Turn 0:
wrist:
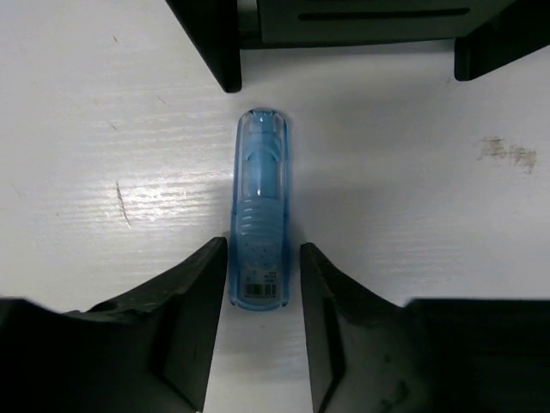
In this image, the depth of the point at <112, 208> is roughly 15.1 cm.
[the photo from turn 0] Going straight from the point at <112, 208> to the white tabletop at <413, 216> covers 13.6 cm.
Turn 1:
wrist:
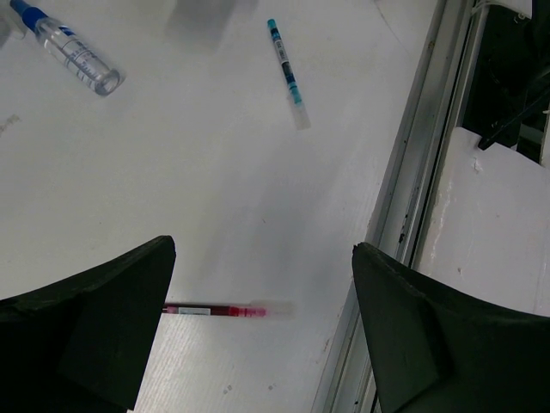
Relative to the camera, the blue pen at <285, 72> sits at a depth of 38.8 cm.
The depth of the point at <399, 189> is 39.0 cm.
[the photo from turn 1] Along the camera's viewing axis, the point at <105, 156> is 34.2 cm out.
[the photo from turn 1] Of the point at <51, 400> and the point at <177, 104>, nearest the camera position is the point at <51, 400>.
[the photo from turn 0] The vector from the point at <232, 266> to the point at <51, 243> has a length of 8.5 cm.
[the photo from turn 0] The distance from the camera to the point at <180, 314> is 8.0 cm.
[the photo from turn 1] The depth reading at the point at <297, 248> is 35.3 cm.
